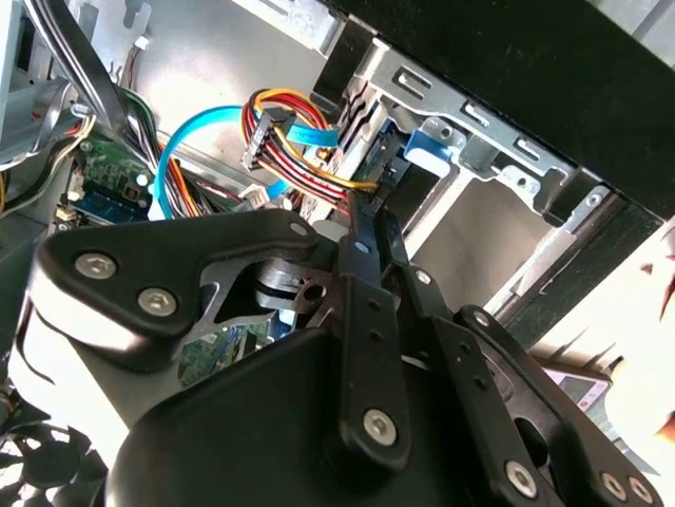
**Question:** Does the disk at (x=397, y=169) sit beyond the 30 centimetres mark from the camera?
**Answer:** No.

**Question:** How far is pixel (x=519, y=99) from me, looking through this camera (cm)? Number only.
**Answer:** 12.4

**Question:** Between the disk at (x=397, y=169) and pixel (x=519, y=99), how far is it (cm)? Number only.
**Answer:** 4.7

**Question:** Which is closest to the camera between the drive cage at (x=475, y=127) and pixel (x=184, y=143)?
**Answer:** drive cage at (x=475, y=127)

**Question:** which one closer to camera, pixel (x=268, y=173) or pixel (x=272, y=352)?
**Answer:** pixel (x=272, y=352)

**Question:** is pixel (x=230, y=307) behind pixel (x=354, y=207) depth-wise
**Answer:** No.

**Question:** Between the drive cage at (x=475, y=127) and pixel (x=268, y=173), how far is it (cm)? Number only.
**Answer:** 20.6

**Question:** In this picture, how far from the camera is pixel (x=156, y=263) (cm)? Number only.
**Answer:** 7.8

